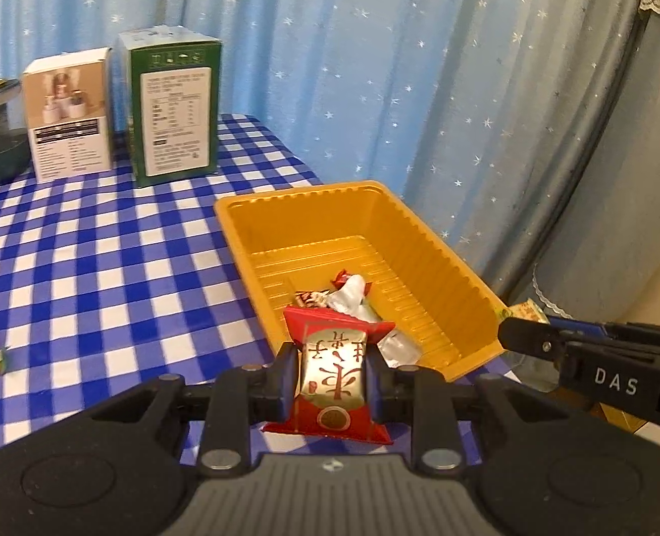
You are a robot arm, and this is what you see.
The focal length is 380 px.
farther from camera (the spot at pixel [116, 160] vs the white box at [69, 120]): The spot at pixel [116, 160].
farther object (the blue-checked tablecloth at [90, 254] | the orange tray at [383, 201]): The orange tray.
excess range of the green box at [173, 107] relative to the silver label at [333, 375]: 30.6 cm.
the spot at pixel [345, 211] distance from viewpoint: 45.3 cm.
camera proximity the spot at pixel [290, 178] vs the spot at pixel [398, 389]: The spot at pixel [398, 389].
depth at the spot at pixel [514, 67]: 79.3 cm.
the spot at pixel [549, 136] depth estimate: 94.6 cm.
